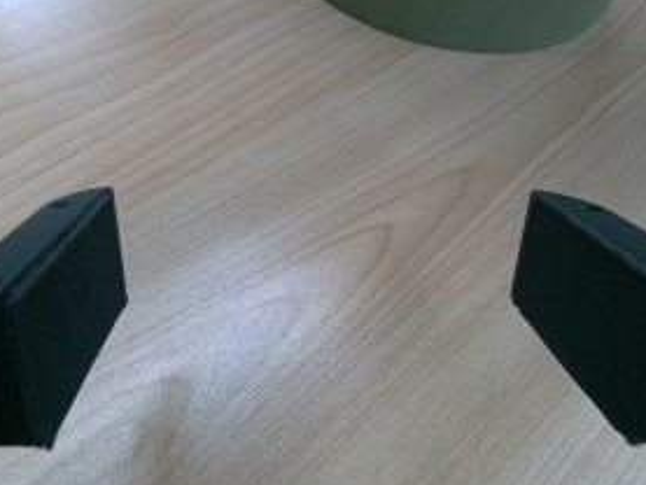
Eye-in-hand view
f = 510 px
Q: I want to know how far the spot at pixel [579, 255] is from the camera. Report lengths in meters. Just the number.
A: 0.089
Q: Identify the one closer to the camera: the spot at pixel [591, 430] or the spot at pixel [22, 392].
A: spot at pixel [22, 392]
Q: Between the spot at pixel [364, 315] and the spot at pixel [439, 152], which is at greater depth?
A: spot at pixel [439, 152]
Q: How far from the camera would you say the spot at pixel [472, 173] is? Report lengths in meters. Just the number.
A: 0.178
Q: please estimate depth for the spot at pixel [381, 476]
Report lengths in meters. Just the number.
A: 0.123
